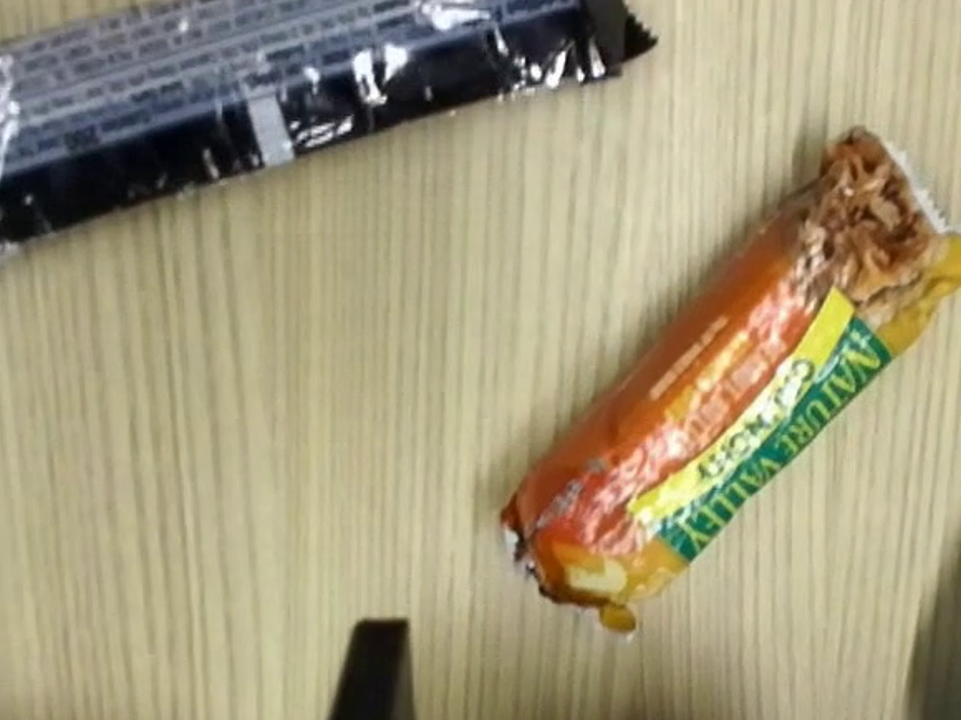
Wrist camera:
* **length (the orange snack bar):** 120 mm
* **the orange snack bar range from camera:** 261 mm
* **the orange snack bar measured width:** 41 mm
